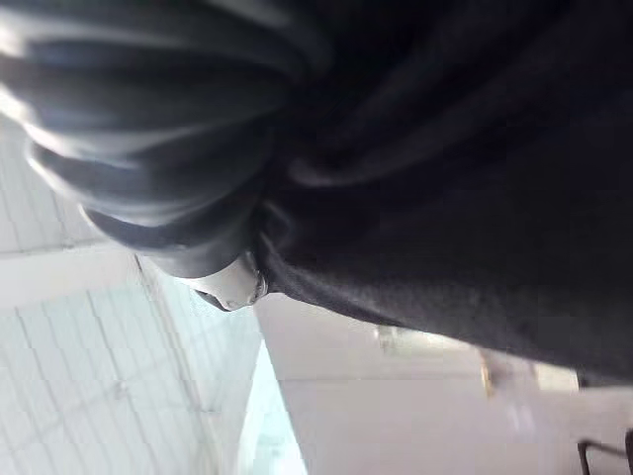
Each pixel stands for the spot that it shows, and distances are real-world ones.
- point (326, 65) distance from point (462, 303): 2.3 inches
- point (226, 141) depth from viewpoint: 2.4 inches
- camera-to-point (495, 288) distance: 2.6 inches
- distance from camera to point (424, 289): 2.8 inches
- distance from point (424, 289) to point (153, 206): 2.6 inches
